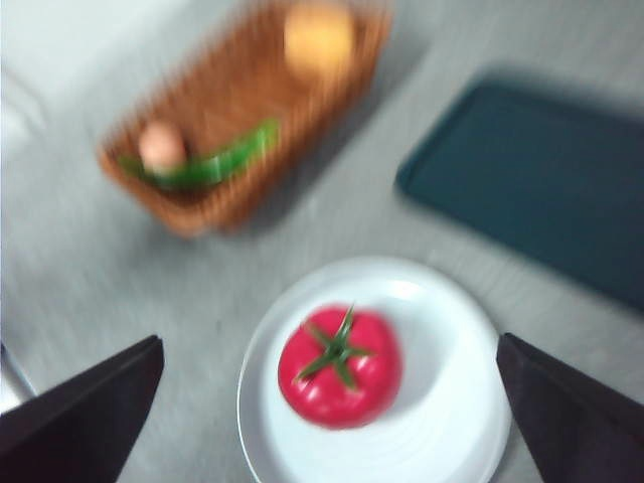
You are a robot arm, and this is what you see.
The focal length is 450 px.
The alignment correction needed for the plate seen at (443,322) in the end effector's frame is 79 millimeters right and 98 millimeters down.
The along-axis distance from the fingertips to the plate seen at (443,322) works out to 174 millimeters.
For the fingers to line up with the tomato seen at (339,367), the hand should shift 5 millimeters right.
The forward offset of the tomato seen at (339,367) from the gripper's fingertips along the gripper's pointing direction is 118 millimeters.
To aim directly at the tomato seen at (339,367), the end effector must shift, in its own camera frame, down.
